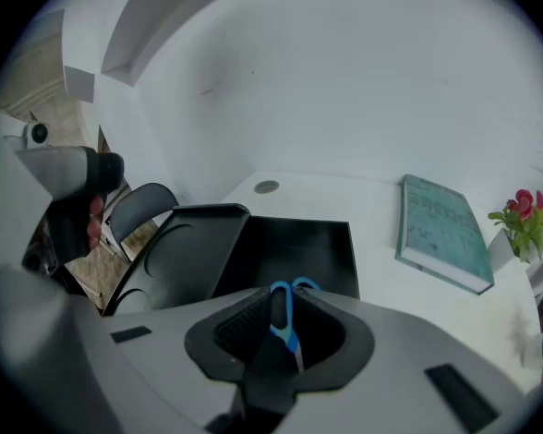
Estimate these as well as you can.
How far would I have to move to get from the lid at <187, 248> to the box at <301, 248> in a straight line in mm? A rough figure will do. The distance is about 151 millimeters.
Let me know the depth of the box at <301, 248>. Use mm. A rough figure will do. The depth is 195 millimeters.
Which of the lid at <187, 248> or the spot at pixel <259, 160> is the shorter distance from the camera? The lid at <187, 248> is nearer.
